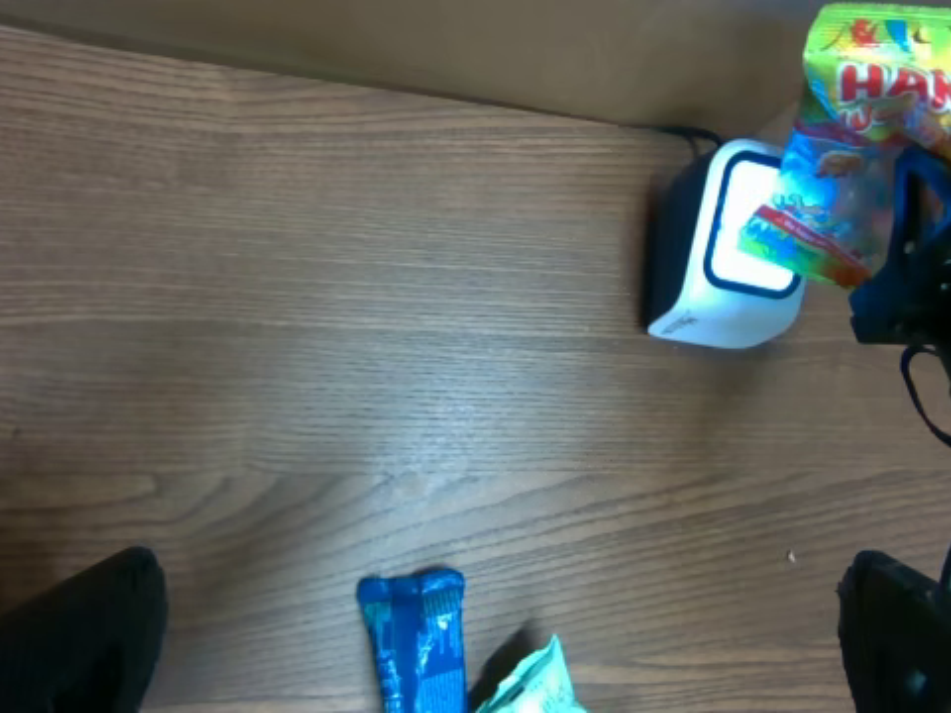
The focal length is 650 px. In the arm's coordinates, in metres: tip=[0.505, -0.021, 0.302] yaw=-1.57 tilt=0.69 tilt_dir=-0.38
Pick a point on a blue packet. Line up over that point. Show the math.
Blue packet: pixel (409, 605)
Where the gripper would land: (339, 500)
Gap right in the image ≈ 0.041 m
Gap up in the image ≈ -0.058 m
Image right, in the arm's axes = (cos(yaw), sin(yaw)) = (cos(-1.57), sin(-1.57)) = (0.001, -1.000)
Image up, in the arm's axes = (-sin(yaw), cos(yaw)) = (1.000, 0.001)
Move = gap right × image right + gap up × image up = 0.041 × (0.001, -1.000) + (-0.058) × (1.000, 0.001) = (-0.058, -0.041) m
New position = tip + move = (0.505, -0.021) + (-0.058, -0.041) = (0.447, -0.062) m
Distance to move = √((-0.058)² + (-0.041)²) = 0.071 m
Already lined up (within 0.02 m)? 0.071 ≥ 0.02, so no
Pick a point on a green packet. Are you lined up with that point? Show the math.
Green packet: pixel (938, 78)
Where the gripper would land: (339, 500)
Gap right in the image ≈ 0.253 m
Gap up in the image ≈ 0.205 m
Image right, in the arm's axes = (cos(yaw), sin(yaw)) = (cos(-1.57), sin(-1.57)) = (0.001, -1.000)
Image up, in the arm's axes = (-sin(yaw), cos(yaw)) = (1.000, 0.001)
Move = gap right × image right + gap up × image up = 0.253 × (0.001, -1.000) + 0.205 × (1.000, 0.001) = (0.205, -0.253) m
New position = tip + move = (0.505, -0.021) + (0.205, -0.253) = (0.710, -0.274) m
Distance to move = √(0.205² + (-0.253)²) = 0.326 m
Lined up (within 0.02 m)? 0.326 ≥ 0.02, so no
